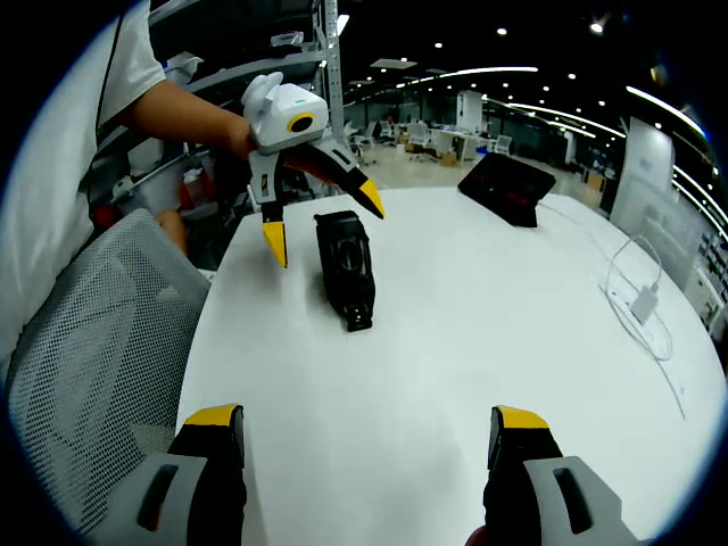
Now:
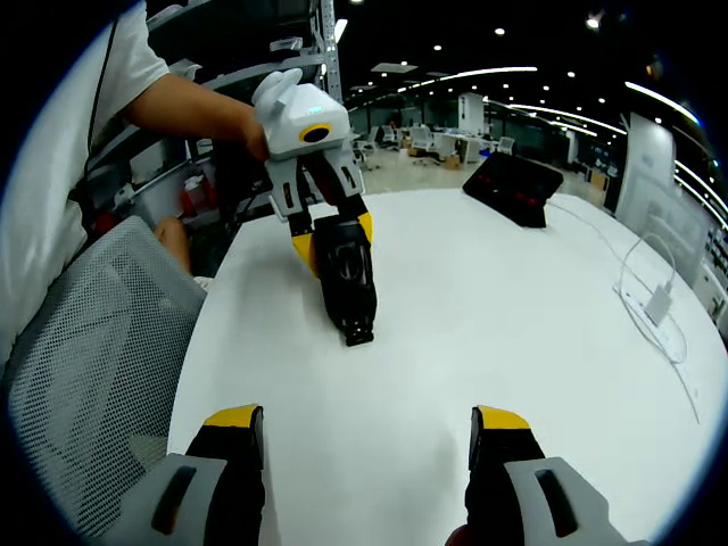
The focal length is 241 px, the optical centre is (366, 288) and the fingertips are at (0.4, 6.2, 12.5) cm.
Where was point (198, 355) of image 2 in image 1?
[203, 345]
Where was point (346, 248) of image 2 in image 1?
[347, 242]
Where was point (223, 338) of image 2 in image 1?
[229, 327]
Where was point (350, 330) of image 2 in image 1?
[352, 316]
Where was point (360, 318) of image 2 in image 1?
[360, 305]
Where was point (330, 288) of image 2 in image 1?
[331, 277]
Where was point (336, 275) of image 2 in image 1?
[338, 266]
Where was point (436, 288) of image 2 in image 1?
[430, 281]
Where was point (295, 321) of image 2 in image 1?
[297, 310]
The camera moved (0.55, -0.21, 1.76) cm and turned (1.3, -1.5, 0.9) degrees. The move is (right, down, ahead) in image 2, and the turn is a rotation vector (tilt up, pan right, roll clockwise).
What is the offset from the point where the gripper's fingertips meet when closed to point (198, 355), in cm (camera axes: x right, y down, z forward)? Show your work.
Match in image 1: (203, 345)
Lens distortion: too large to triangulate
Depth ≈ 20.5 cm
Right of the camera ≈ -18.0 cm
Down from the camera ≈ 7.1 cm
Offset = (right, down, depth) − fingertips = (-18.0, 7.1, 20.5) − (0.4, 6.2, 12.5) = (-18.4, 0.9, 8.0) cm
Between the fingers? no
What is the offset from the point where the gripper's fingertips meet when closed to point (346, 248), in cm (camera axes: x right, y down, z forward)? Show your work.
Match in image 1: (347, 242)
Lens distortion: small
Corrected for the turn = (347, 242) rotated by (-1.3, 1.5, -0.9) degrees = (353, 248)
Parallax in x = 353 − 346 = 7 px, too small to triangulate
Depth ≈ 20.2 cm
Right of the camera = (x − centre x) × depth / focal length = (346 − 366) × 20.2 / 241 = -1.7 cm
Down from the camera = (y − centre y) × depth / focal length = (248 − 288) × 20.2 / 241 = -3.4 cm
Offset = (right, down, depth) − fingertips = (-1.7, -3.4, 20.2) − (0.4, 6.2, 12.5) = (-2.1, -9.6, 7.7) cm
Between the fingers? no
